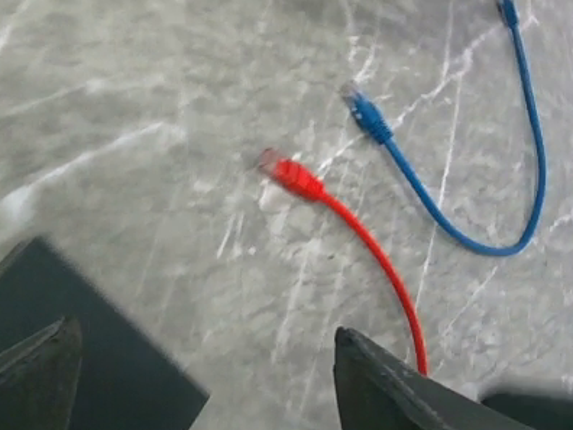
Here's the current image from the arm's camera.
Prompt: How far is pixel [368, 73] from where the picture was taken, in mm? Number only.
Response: 389

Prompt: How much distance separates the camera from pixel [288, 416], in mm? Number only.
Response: 295

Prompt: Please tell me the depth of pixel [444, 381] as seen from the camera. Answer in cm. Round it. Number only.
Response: 39

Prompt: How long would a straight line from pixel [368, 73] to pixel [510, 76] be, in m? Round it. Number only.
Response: 0.20

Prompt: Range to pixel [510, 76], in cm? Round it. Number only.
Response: 53

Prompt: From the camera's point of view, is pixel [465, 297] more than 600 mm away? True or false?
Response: false

